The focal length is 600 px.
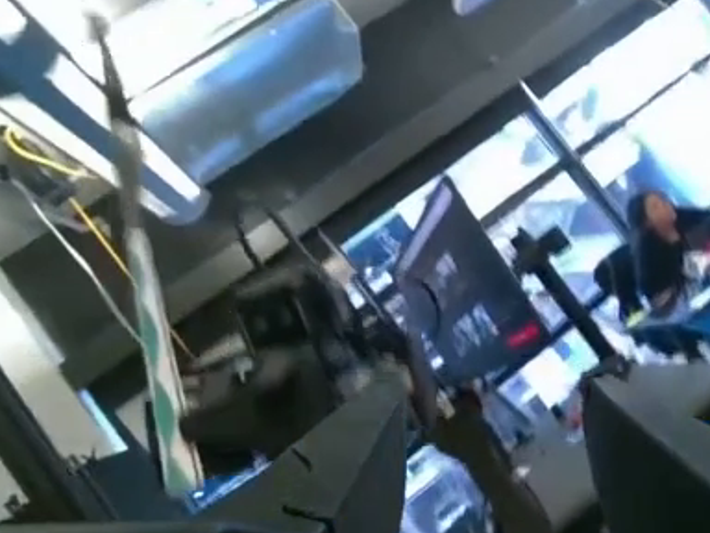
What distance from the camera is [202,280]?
4.011m

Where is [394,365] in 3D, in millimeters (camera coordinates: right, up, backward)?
(24, -57, -344)

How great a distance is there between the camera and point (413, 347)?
0.341m

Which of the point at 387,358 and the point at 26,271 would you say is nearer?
the point at 387,358

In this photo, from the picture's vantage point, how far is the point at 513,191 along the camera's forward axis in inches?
148.39

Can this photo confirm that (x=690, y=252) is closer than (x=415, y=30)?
Yes

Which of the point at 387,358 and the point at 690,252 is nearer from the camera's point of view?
the point at 387,358

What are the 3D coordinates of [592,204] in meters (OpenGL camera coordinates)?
(1.515, 0.397, -3.660)

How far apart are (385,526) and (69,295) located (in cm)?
441.1

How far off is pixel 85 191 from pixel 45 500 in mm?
3769

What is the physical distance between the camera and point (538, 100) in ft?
12.335

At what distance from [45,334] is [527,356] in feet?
12.423

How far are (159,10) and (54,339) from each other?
237.4 cm

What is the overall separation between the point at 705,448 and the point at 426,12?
13.657ft

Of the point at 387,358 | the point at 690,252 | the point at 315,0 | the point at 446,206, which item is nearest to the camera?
the point at 387,358

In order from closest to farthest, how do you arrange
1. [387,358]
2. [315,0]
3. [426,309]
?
1. [387,358]
2. [426,309]
3. [315,0]

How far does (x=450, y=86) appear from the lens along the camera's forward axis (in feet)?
12.571

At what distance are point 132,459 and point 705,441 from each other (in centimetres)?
338.8

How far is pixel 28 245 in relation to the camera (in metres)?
4.188

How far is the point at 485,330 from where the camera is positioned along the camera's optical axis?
1.078 m

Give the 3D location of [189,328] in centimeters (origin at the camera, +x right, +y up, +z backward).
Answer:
(-103.2, -40.1, -401.9)

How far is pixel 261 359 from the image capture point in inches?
14.15

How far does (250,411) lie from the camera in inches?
12.55
